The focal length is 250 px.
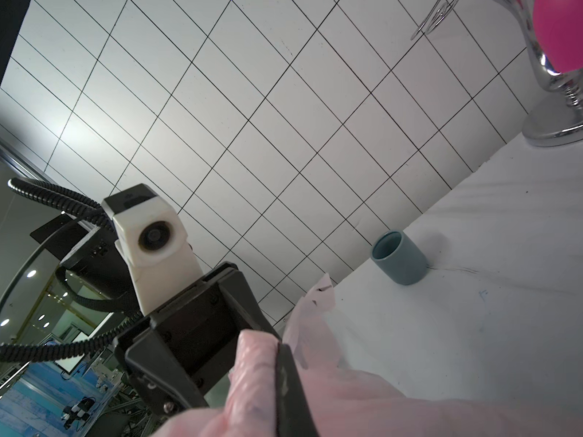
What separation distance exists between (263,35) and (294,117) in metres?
0.168

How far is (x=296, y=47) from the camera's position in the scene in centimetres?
52.6

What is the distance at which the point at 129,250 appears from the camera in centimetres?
13.4

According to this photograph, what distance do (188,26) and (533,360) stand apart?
2.446 feet

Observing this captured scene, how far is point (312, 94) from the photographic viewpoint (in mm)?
554

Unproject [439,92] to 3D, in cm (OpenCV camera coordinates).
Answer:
(32.1, -25.7, 55.5)

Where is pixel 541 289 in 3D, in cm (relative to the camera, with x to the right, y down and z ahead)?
(30.0, 8.0, 31.5)

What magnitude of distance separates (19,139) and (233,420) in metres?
0.892

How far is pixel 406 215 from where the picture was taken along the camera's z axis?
640mm

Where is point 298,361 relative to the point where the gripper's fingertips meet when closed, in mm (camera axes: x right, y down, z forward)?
(9, 19, 33)

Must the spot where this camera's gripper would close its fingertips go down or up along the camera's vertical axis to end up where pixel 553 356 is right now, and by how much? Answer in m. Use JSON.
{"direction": "down", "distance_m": 0.081}

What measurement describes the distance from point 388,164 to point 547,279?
1.150 feet

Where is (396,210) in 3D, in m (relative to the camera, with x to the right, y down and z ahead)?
(0.264, -0.019, 0.636)

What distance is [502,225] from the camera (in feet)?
1.347

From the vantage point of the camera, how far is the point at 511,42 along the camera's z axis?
20.71 inches

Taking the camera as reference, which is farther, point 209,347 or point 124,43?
point 124,43

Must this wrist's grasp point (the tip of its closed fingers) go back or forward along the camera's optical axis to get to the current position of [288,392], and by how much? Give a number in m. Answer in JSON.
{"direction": "back", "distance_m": 0.027}

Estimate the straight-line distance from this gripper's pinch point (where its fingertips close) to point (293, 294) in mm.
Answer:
642

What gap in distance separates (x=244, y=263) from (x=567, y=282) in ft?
1.953

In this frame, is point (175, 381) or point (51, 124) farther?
point (51, 124)

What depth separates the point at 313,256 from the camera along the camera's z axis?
679 mm

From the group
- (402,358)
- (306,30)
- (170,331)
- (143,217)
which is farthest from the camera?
(306,30)

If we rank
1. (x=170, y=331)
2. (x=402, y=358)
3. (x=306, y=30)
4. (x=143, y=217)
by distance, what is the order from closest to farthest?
(x=143, y=217) < (x=170, y=331) < (x=402, y=358) < (x=306, y=30)

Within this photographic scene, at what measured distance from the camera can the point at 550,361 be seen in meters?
0.267

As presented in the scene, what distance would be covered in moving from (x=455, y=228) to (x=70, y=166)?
906 mm

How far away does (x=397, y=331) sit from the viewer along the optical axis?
427 mm

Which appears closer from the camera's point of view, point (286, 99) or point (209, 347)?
point (209, 347)
